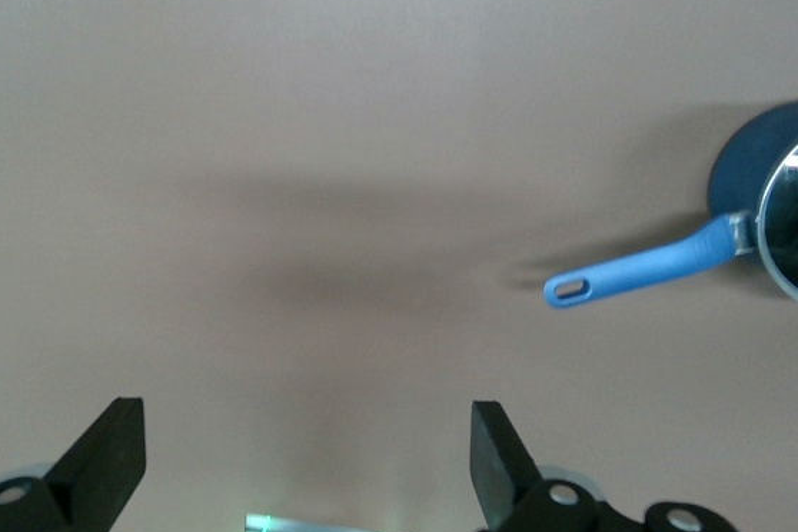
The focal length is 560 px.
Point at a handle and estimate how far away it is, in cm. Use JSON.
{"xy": [639, 272], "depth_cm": 42.9}
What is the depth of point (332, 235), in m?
0.544
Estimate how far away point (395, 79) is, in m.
0.503
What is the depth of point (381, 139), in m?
0.517
